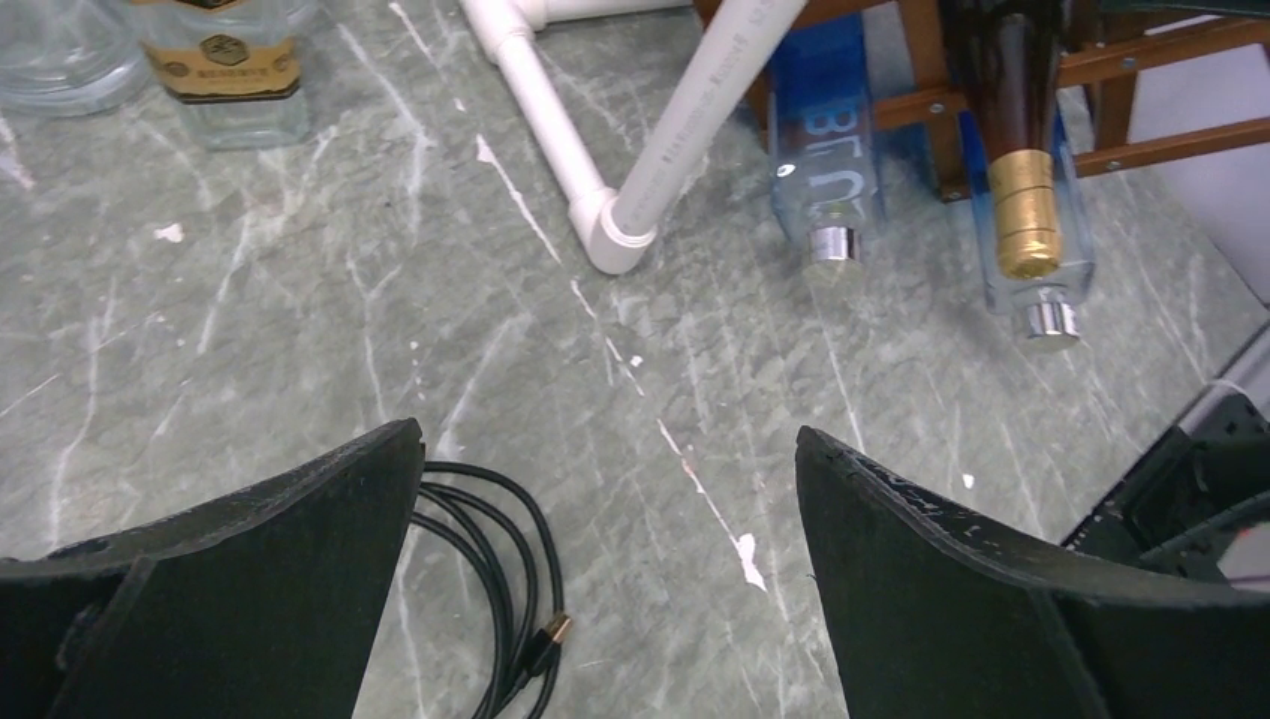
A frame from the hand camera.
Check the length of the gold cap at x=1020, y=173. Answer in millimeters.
approx. 68 millimetres
